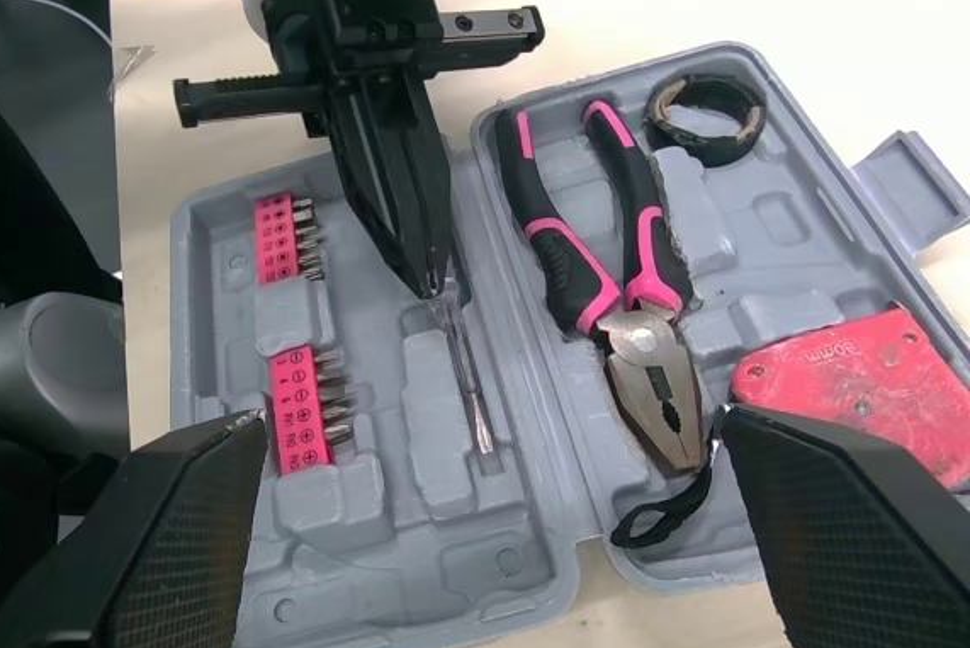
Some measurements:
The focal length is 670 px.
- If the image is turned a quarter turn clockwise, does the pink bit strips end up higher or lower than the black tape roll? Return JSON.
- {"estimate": "higher"}
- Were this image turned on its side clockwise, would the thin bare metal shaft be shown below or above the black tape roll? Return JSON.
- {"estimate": "above"}
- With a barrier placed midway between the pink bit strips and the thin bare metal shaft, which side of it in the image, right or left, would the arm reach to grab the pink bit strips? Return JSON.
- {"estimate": "left"}
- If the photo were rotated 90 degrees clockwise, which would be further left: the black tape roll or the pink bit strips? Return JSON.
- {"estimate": "the pink bit strips"}
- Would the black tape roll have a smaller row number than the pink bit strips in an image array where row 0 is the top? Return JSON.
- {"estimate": "yes"}
